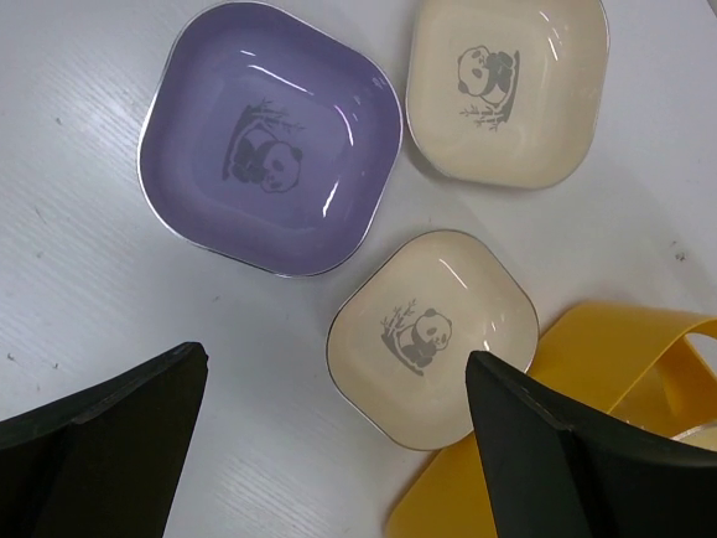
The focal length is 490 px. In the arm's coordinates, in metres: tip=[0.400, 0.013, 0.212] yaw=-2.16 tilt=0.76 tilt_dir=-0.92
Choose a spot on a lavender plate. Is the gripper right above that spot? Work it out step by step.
Lavender plate: at (271, 136)
Going straight down, the gripper lands at: (262, 278)
Error right in the picture ~ 0.007 m
Error up in the picture ~ 0.094 m
Picture right, in the arm's axes = (cos(yaw), sin(yaw)) = (cos(-2.16), sin(-2.16)) = (-0.556, -0.831)
Picture up, in the arm's axes = (-sin(yaw), cos(yaw)) = (0.831, -0.556)
Move = error right * picture right + error up * picture up = 0.007 * (-0.556, -0.831) + 0.094 * (0.831, -0.556) = (0.074, -0.058) m
Goal = tip + move = (0.400, 0.013) + (0.074, -0.058) = (0.474, -0.045) m
Distance to move = sqrt(0.074**2 + (-0.058)**2) = 0.094 m
Lined up (within 0.02 m)? 0.094 >= 0.02, so no
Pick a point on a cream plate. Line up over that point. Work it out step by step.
Cream plate: at (442, 303)
Going straight down, the gripper lands at: (262, 278)
Error right in the picture ~ 0.135 m
Error up in the picture ~ -0.022 m
Picture right, in the arm's axes = (cos(yaw), sin(yaw)) = (cos(-2.16), sin(-2.16)) = (-0.556, -0.831)
Picture up, in the arm's axes = (-sin(yaw), cos(yaw)) = (0.831, -0.556)
Move = error right * picture right + error up * picture up = 0.135 * (-0.556, -0.831) + (-0.022) * (0.831, -0.556) = (-0.093, -0.100) m
Goal = tip + move = (0.400, 0.013) + (-0.093, -0.100) = (0.307, -0.087) m
Distance to move = sqrt((-0.093)**2 + (-0.100)**2) = 0.137 m
Lined up before the move (within 0.02 m)? 0.137 >= 0.02, so no
